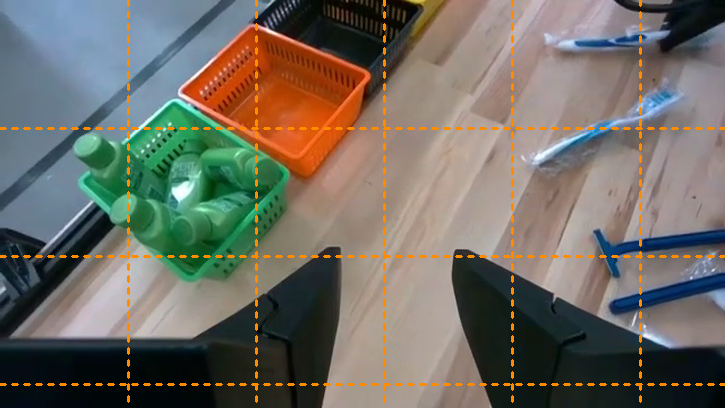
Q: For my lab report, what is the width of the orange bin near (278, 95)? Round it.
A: 15 cm
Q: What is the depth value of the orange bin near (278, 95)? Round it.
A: 41 cm
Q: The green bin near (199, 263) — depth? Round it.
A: 29 cm
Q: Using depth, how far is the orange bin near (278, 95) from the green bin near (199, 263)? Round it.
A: 21 cm
